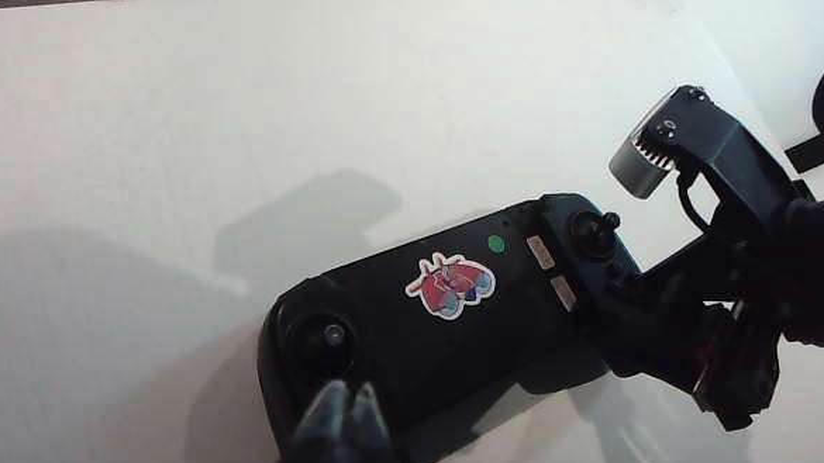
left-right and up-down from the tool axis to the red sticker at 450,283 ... 2.8 cm to the right, 13.9 cm down
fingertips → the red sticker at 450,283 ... 24.1 cm
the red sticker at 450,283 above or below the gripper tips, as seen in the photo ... above
